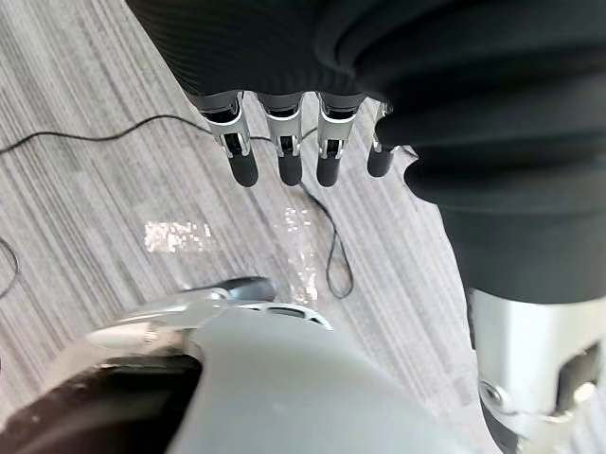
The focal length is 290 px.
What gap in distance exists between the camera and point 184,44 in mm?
71

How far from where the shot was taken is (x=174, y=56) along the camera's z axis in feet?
0.250

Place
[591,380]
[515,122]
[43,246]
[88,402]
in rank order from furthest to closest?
1. [43,246]
2. [88,402]
3. [591,380]
4. [515,122]

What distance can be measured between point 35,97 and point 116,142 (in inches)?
6.94

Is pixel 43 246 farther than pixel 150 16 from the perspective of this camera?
Yes

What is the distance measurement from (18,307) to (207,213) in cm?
40.5

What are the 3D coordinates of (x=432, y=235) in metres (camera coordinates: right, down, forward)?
(0.269, -0.001, 0.637)

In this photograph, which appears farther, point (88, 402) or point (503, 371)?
point (88, 402)

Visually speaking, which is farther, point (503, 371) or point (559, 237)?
point (503, 371)

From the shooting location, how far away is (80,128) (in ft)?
1.855

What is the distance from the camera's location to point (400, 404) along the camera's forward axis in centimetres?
14.6

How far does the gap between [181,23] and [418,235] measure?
631mm

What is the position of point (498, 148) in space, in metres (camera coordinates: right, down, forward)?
(0.036, -0.017, 0.055)

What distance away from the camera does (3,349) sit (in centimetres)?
55.2

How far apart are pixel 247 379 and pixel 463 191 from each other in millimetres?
107

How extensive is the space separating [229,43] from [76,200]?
66.6 cm

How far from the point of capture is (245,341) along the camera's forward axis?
0.147 metres

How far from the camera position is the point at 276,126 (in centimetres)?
14.8

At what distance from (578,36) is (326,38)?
4.3cm

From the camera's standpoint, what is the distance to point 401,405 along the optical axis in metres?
0.147

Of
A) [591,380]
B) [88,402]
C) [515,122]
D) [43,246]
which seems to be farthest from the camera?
[43,246]

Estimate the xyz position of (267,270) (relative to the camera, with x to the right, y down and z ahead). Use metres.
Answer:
(-0.092, 0.073, 0.604)

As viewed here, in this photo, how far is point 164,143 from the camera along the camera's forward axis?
1.907 ft
